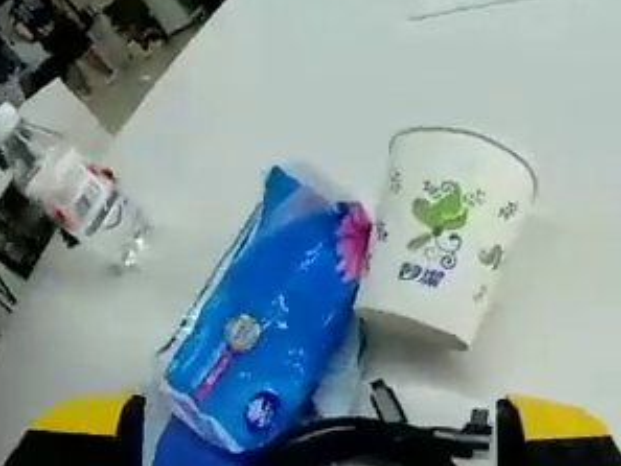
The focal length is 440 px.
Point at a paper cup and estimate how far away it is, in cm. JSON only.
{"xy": [458, 197], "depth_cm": 16.7}
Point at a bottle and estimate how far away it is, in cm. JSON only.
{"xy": [76, 193], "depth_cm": 31.6}
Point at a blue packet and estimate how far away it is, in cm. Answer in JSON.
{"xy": [262, 329], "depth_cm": 20.8}
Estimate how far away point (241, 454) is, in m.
0.17
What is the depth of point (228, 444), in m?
0.18
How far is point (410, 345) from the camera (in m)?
0.20
